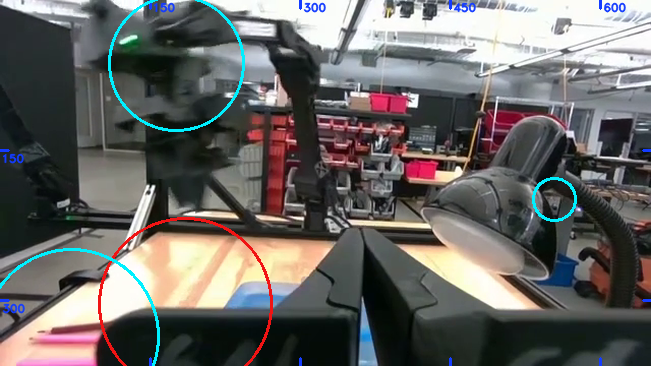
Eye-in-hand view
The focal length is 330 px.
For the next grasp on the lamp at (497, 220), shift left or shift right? Right.
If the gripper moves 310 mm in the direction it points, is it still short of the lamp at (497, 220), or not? No.
